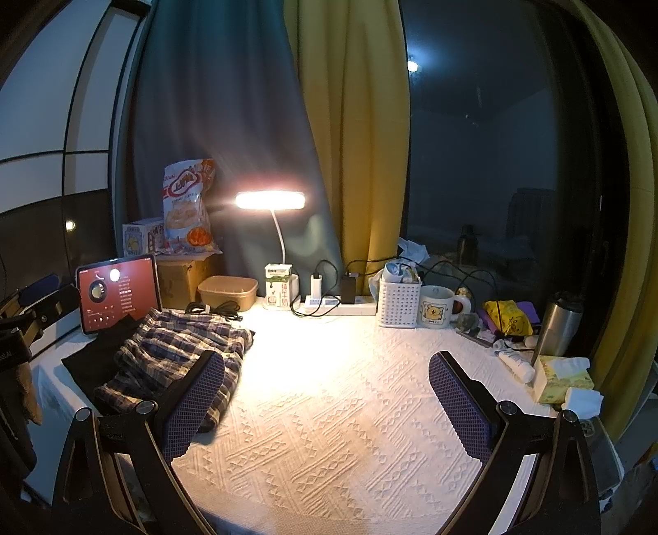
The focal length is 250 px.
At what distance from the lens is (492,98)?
563 millimetres

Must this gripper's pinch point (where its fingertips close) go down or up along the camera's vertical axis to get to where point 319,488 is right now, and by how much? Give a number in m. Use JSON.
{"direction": "down", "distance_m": 0.207}

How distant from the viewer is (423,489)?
0.21 m

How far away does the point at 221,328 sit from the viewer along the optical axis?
46.9 cm

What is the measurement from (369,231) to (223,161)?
0.44 m

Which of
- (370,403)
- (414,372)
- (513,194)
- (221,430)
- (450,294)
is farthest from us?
(513,194)

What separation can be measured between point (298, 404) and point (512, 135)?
1.01m

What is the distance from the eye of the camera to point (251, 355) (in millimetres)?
474

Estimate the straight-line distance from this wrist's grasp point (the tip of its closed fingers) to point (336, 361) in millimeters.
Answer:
363

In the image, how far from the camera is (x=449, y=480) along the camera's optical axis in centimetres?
21.4

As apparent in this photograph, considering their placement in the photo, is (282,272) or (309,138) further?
(282,272)

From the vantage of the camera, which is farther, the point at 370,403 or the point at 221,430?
the point at 370,403

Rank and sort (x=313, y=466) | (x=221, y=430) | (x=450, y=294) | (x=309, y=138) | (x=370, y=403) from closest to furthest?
(x=313, y=466) < (x=221, y=430) < (x=370, y=403) < (x=309, y=138) < (x=450, y=294)

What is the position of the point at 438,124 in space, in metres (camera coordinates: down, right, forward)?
(-0.481, 0.347, 0.617)

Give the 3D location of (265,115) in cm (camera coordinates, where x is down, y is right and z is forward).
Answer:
(-40.9, -14.9, 52.0)

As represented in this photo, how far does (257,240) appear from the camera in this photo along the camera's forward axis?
26.60 inches

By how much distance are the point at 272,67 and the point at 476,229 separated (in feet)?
2.46

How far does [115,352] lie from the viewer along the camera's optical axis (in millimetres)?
341

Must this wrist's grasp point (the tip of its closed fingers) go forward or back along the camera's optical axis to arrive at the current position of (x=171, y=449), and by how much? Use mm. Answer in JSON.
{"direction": "back", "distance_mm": 73}

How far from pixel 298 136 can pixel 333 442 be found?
1.882ft

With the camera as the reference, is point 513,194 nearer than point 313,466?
No

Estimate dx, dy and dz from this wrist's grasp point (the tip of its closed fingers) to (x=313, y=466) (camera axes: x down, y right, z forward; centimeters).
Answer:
(19.5, -1.6, 12.6)

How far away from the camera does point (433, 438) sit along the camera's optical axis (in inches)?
11.19

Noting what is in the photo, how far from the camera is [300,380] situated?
416 millimetres

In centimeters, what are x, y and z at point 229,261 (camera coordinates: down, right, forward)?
(-5.8, -29.6, 73.8)

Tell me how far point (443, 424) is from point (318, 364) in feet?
0.83

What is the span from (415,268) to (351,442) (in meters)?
0.47
